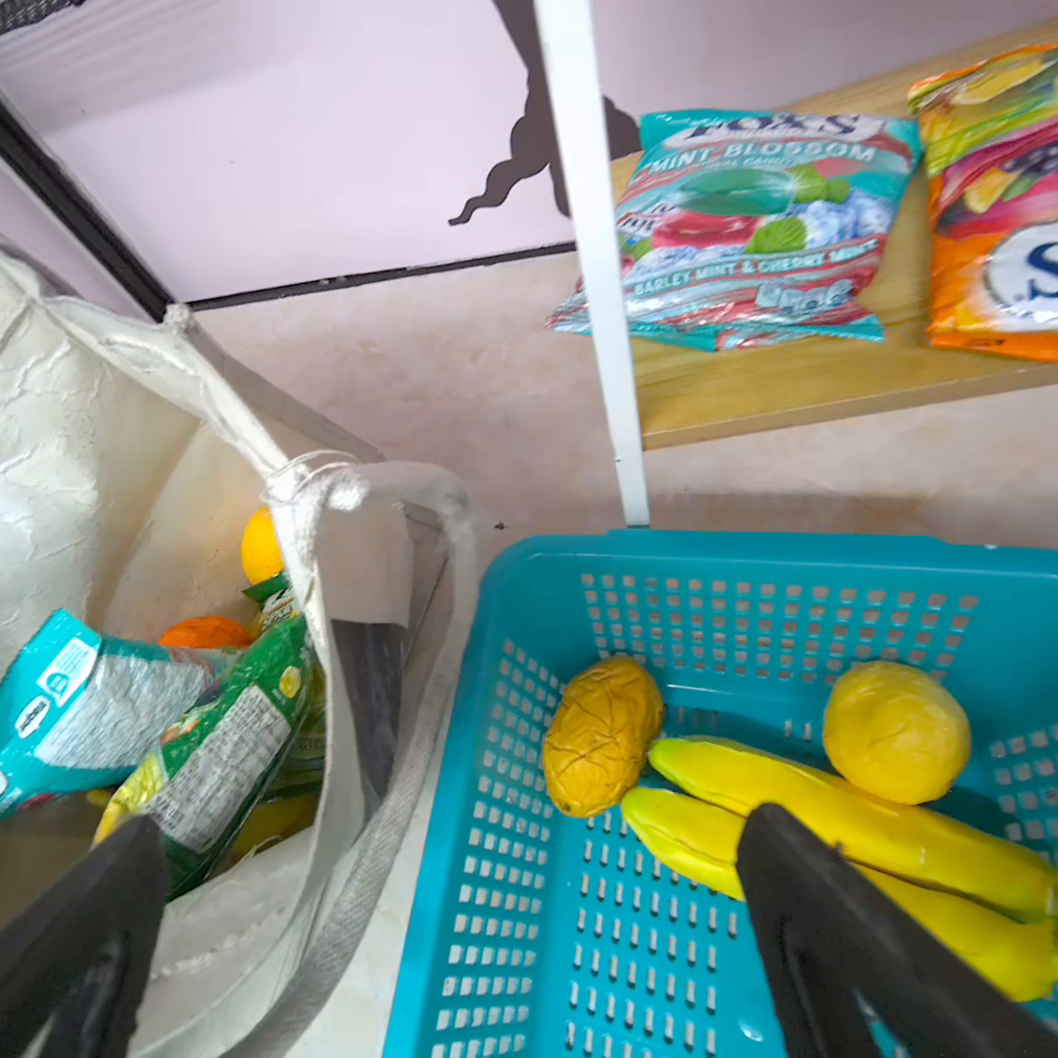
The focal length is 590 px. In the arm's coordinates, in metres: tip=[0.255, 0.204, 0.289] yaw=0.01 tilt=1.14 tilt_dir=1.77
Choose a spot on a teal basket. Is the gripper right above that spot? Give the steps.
Teal basket: pixel (820, 559)
Going straight down, the gripper lands at: (653, 926)
Gap right in the picture ~ 0.107 m
Gap up in the picture ~ 0.119 m
Picture right, in the arm's axes = (cos(yaw), sin(yaw)) = (cos(0.01), sin(0.01)) = (1.000, 0.010)
Picture up, in the arm's axes = (-sin(yaw), cos(yaw)) = (-0.010, 1.000)
Move = gap right * picture right + gap up * picture up = 0.107 * (1.000, 0.010) + 0.119 * (-0.010, 1.000) = (0.106, 0.120) m
New position = tip + move = (0.255, 0.204) + (0.106, 0.120) = (0.361, 0.324) m
Distance to move = sqrt(0.106**2 + 0.120**2) = 0.160 m
Lined up (within 0.02 m)? 0.160 >= 0.02, so no
